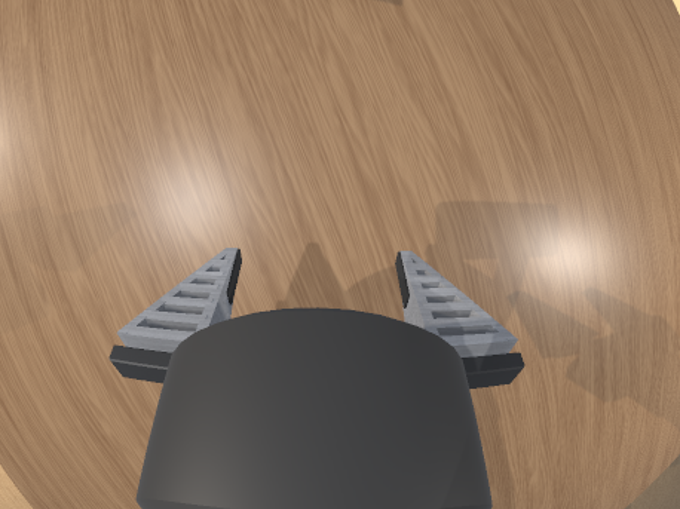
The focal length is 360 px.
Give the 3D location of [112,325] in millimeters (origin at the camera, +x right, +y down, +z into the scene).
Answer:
(-160, 53, 216)

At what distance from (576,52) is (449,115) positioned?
163mm

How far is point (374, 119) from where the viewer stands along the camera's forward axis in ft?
0.73

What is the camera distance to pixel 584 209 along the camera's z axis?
10.10 inches

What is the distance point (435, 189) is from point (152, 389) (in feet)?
0.81

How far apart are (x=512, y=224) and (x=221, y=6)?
0.865 ft

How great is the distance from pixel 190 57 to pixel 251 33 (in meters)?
0.04

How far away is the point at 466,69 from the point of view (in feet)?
0.75

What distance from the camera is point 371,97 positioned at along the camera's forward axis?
0.728 feet

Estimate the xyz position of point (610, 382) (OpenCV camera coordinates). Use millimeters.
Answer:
(286, 138, 288)

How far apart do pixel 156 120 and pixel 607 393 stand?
1.573ft

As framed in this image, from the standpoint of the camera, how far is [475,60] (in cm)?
22.9

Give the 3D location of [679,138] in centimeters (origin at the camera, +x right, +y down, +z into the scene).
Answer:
(40.2, -12.4, 27.3)

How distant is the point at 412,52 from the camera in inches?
8.73

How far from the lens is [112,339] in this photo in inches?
8.53

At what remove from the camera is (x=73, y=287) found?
208 millimetres

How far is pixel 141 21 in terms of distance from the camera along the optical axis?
0.628ft
